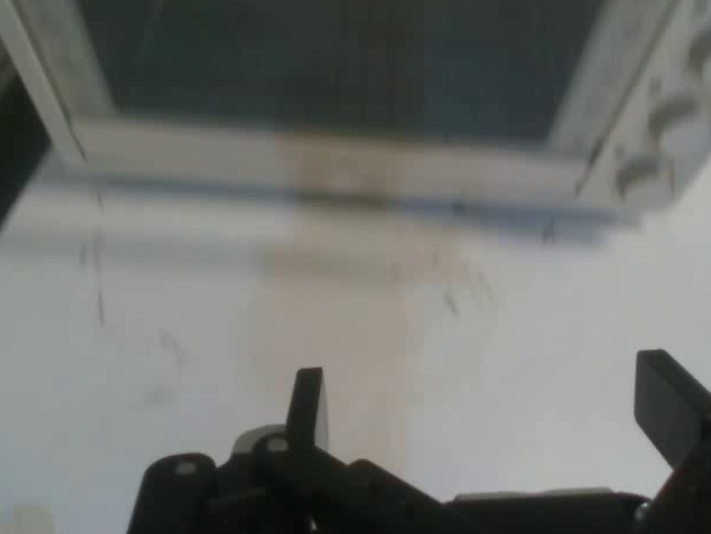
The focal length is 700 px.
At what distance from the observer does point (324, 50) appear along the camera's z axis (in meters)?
0.45

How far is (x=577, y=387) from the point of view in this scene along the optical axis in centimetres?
51.4

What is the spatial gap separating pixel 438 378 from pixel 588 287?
14.6 centimetres

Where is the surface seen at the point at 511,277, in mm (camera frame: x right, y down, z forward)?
(123, 8, 557)

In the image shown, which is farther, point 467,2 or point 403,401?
point 403,401

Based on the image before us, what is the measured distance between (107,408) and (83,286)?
10.0 cm

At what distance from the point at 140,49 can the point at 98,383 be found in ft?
0.75

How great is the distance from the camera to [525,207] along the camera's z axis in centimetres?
59.2

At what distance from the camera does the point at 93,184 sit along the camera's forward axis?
57.5 centimetres

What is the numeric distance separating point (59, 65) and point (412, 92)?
23.4cm

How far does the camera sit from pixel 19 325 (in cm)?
51.3

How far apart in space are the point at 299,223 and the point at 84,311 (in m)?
0.17

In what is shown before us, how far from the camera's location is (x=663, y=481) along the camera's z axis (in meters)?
0.48

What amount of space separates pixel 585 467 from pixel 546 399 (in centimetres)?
5.1

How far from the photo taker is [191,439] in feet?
1.57

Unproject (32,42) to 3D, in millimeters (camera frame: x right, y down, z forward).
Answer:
(-206, -143, 450)

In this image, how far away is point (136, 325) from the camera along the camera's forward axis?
51.8cm

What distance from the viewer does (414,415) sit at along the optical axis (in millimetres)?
496

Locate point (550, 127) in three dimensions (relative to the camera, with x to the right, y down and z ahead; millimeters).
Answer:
(135, -97, 488)

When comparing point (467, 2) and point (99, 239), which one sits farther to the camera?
point (99, 239)
